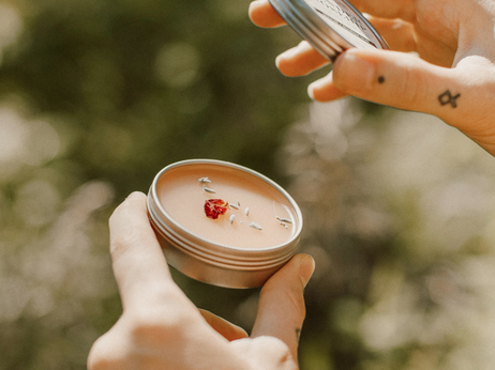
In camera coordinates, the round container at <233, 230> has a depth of 29.0 cm.
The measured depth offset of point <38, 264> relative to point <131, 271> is 16.2 cm.
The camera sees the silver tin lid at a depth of 28.0 cm.
